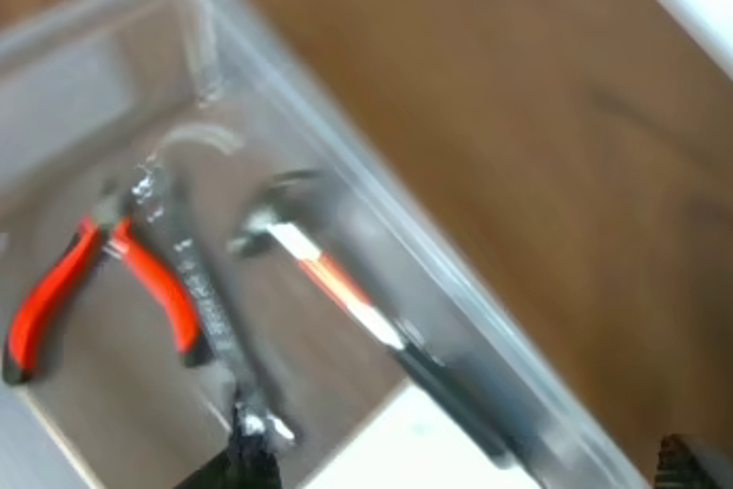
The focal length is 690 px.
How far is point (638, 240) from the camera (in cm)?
42.2
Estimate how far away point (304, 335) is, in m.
0.364
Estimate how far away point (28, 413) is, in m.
0.327
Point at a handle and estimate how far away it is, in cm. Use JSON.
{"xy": [54, 291], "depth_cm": 33.9}
